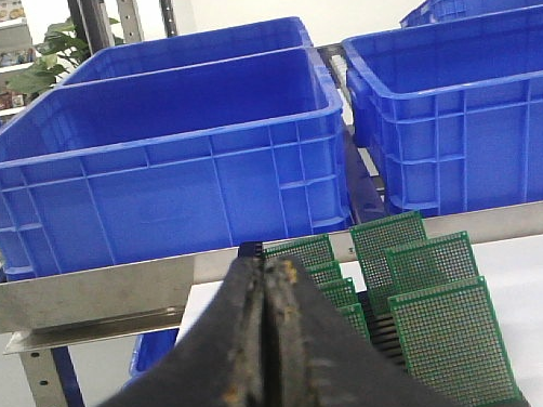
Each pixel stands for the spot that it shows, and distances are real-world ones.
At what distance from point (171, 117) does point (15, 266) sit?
1.111 feet

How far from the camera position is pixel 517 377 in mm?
399

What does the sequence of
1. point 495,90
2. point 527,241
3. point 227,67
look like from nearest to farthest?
1. point 495,90
2. point 527,241
3. point 227,67

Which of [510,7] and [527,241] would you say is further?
[510,7]

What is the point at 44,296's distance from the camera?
62.0 centimetres

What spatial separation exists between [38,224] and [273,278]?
0.535 meters

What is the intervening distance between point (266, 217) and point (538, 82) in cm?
31.0

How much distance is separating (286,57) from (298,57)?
18 millimetres

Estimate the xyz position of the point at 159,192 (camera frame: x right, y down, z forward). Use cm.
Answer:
(-12.2, -1.2, 57.4)

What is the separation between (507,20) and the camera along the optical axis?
796 mm

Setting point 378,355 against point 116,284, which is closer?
point 378,355

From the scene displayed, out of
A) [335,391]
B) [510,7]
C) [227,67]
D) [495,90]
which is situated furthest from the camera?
[510,7]

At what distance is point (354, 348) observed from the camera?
0.084 metres

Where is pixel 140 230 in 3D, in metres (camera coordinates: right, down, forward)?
(-0.148, 0.030, 0.597)

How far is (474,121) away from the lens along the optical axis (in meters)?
0.550

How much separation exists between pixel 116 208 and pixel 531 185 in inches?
17.95

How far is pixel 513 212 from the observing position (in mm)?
591

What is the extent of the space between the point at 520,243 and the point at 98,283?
0.469m

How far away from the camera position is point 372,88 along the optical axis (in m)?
0.573

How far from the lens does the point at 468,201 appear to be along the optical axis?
0.597 m

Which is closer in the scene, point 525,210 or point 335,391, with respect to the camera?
point 335,391

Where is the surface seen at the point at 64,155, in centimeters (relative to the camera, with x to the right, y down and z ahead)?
(-21.5, -5.0, 54.8)

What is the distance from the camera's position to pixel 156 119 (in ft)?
2.770
